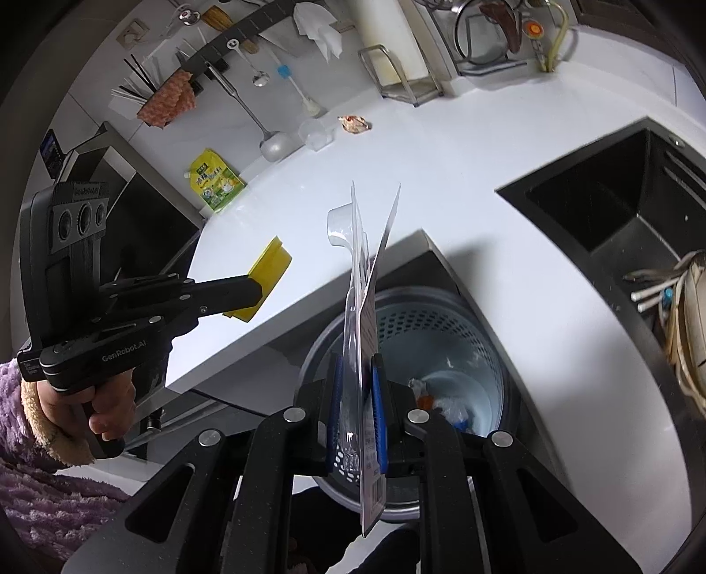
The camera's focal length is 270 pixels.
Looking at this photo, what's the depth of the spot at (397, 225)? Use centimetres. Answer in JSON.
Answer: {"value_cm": 29.7}
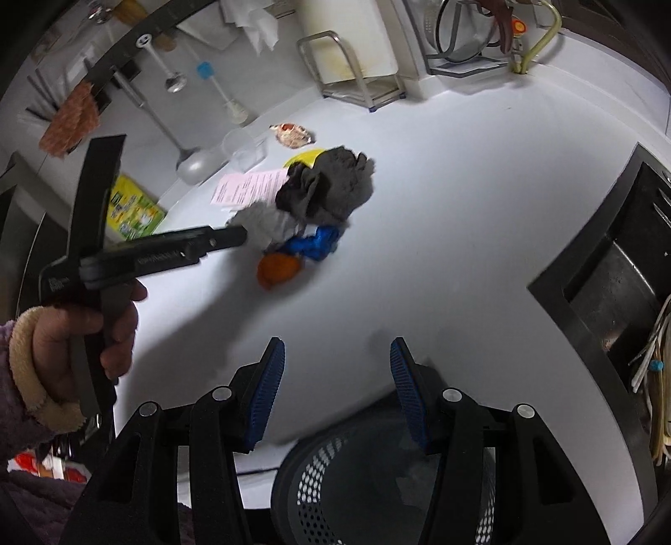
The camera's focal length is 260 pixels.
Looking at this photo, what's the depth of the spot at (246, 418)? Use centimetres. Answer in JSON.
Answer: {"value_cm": 7.0}
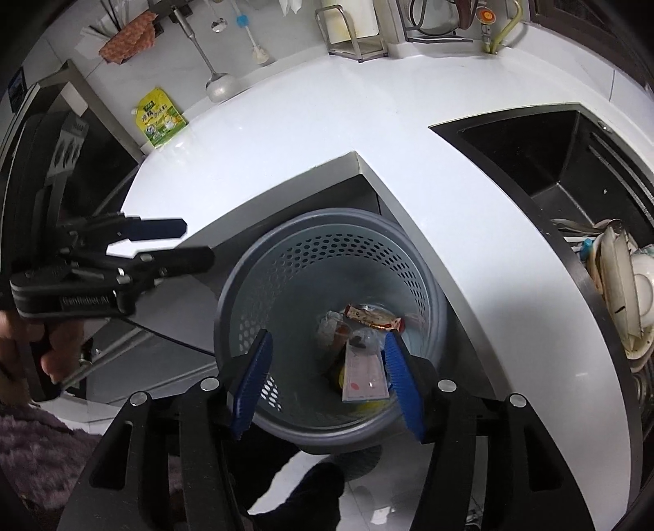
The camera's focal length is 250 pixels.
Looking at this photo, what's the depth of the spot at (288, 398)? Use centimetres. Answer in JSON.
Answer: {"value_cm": 30.3}
